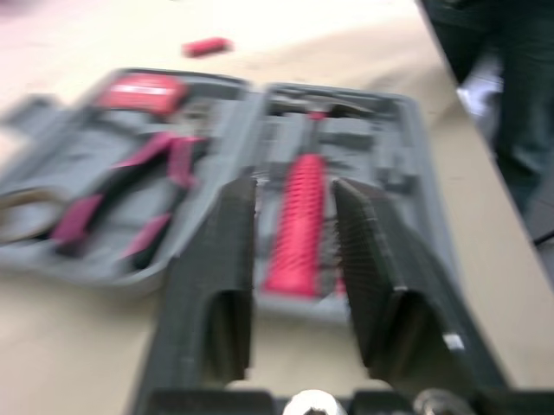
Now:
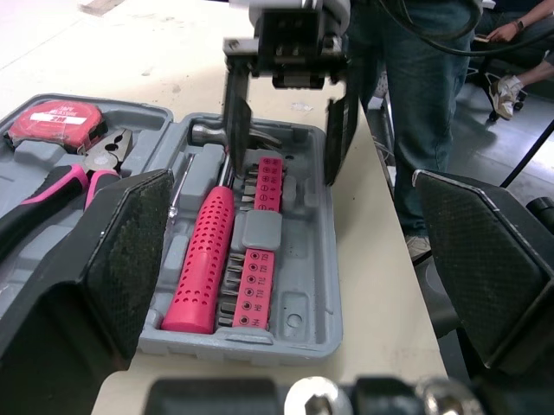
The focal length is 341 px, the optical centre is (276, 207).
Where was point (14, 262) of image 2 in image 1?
[107, 226]
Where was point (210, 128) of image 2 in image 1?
[291, 97]
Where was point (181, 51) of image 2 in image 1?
[250, 29]
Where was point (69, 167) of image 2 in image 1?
[155, 134]
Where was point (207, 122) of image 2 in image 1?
[287, 92]
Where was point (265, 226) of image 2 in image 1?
hidden
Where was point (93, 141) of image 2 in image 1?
[176, 110]
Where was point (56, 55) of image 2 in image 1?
[133, 38]
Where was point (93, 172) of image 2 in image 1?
[179, 140]
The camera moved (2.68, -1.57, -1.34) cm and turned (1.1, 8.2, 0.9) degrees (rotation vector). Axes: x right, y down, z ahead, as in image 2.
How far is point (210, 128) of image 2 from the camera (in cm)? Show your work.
Match in image 1: (291, 97)
Lens distortion: small
Without the rotation = (291, 97) rotated by (-1.1, -8.2, -0.9) degrees = (240, 104)
Parallax in x = 240 - 210 = 30 px
Pixels from centre = 240 - 276 = -36 px
Depth = (focal length × move right - pixels from centre × move ahead) / parallax = (341 × 2.68 - (-36) × (-1.34)) / 30 = (913.88 - 48.24) / 30 = 865.64 / 30 = 28.9 cm
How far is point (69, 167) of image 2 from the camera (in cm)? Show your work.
Match in image 1: (155, 134)
Lens distortion: small
Without the rotation = (155, 134) rotated by (-1.1, -8.2, -0.9) degrees = (96, 139)
Parallax in y = 139 - 167 = -28 px
Pixels from centre = 139 - 207 = -68 px
Depth = (focal length × move down - pixels from centre × move ahead) / parallax = (341 × (-1.57) - (-68) × (-1.34)) / (-28) = (-535.37 - 91.12) / (-28) = -626.49 / (-28) = 22.4 cm
